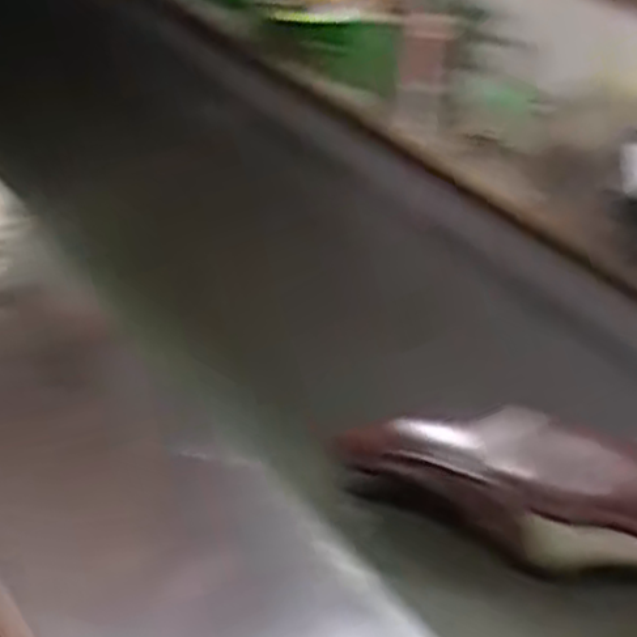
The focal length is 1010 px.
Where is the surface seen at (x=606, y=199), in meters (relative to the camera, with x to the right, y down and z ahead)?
(0.332, -0.137, 1.167)

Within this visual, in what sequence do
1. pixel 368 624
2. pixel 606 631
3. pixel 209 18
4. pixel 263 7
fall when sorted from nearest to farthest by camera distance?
pixel 368 624 < pixel 606 631 < pixel 263 7 < pixel 209 18

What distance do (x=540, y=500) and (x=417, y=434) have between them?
0.109m

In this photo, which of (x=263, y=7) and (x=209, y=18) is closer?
(x=263, y=7)

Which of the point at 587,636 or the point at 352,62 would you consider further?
the point at 352,62

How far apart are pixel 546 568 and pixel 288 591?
0.668ft

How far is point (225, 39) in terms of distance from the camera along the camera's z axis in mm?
1638

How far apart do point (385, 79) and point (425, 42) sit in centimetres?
18.4

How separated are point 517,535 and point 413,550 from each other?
3.47 inches

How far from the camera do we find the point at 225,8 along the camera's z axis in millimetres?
1660

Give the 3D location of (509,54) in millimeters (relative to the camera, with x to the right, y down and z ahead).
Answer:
(268, -370, 1431)

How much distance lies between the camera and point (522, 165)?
1249mm

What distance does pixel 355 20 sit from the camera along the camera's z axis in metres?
1.437

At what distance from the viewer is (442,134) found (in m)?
1.321

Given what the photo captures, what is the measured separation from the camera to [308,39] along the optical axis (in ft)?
4.880

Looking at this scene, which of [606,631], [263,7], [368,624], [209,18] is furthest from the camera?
[209,18]

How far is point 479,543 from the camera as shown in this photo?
79.1cm

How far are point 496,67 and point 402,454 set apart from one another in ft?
2.674

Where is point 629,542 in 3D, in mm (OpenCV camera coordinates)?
(238, 171, 758)

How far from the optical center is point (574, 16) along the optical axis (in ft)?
4.516

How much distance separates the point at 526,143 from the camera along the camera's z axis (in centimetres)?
123.6

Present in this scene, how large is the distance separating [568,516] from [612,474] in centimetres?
5.1

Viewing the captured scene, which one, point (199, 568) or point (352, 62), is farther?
point (352, 62)
